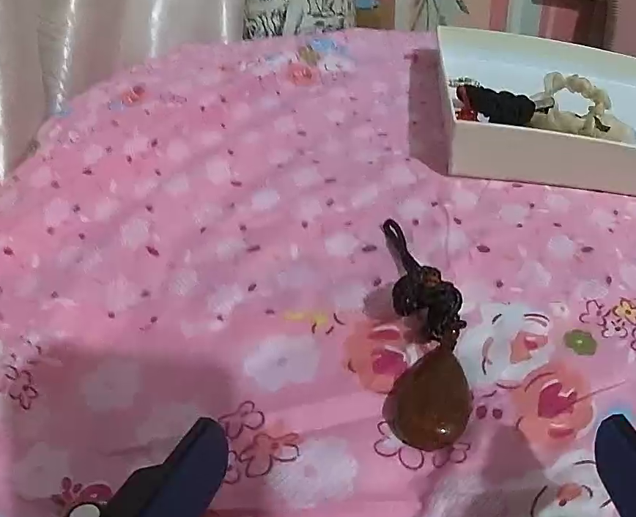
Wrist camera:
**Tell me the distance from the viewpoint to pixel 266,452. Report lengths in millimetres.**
131 millimetres.

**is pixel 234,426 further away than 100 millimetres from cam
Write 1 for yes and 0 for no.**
1

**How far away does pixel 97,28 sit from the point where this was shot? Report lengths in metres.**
0.425 metres.

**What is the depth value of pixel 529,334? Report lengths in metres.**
0.154 metres.

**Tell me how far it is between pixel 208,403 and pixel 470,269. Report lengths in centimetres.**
11.8 centimetres.

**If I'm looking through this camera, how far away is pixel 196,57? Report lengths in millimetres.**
456 millimetres.

